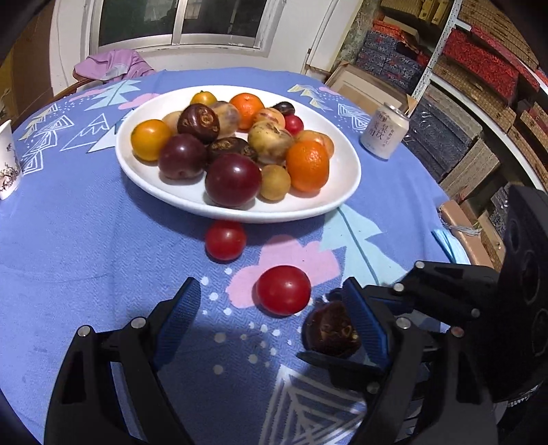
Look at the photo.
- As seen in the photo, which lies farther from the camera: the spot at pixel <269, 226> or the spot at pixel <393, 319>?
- the spot at pixel <269, 226>
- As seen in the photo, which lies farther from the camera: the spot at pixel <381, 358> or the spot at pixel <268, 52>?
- the spot at pixel <268, 52>
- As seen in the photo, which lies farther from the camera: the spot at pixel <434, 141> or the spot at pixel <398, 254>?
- the spot at pixel <434, 141>
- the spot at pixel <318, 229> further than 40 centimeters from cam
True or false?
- false
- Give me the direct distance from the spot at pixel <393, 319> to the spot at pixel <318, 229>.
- 11.7 centimeters
